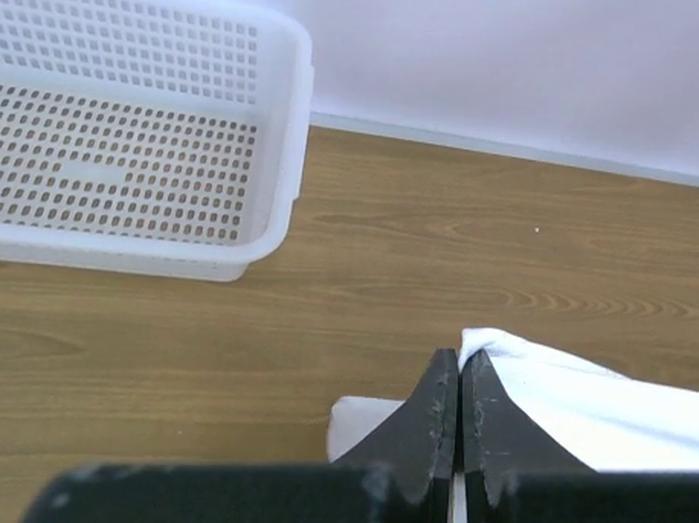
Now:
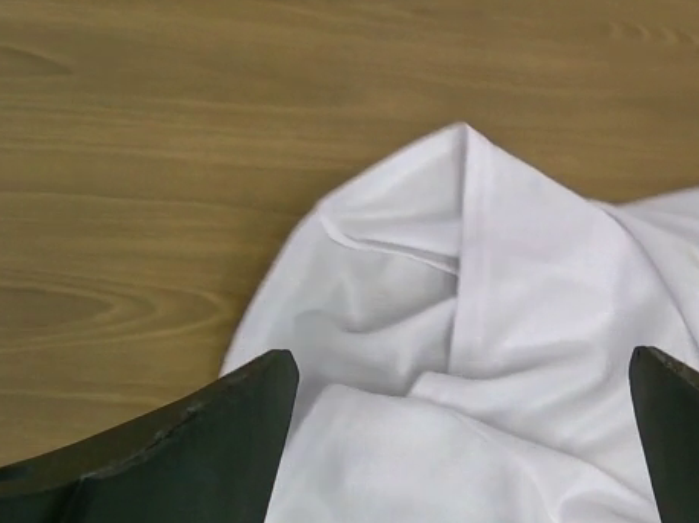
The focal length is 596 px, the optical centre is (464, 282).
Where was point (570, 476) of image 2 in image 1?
out of view
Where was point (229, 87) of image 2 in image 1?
[209, 358]
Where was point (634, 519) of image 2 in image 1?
out of view
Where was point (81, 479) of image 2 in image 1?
on the gripper
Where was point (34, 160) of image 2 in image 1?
[44, 426]
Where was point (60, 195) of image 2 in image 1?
[62, 455]
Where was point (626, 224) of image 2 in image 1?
hidden
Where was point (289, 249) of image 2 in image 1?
hidden
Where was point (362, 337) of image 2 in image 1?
out of view
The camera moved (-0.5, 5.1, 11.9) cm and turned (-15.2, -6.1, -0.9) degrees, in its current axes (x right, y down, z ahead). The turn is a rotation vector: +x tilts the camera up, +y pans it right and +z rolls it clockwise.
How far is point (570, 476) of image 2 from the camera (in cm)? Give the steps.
Match in image 1: out of view, so can't triangulate
Depth by eye ≈ 33.6 cm
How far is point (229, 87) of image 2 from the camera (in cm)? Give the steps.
Match in image 1: (209, 358)
Lens distortion: small
With the camera's turn undone = (209, 358) rotated by (15.2, 6.1, 0.9) degrees = (281, 196)
Shift in y = 196 - 87 = 109 px
Pixels from centre = 196 - 282 = -86 px
Depth = (focal length · move down - pixels from centre · move ahead) / shift = (596 · 5.1 - (-86) · 11.9) / 109 = (3039.6 - (-1023.4)) / 109 = 4063 / 109 = 37.3 cm
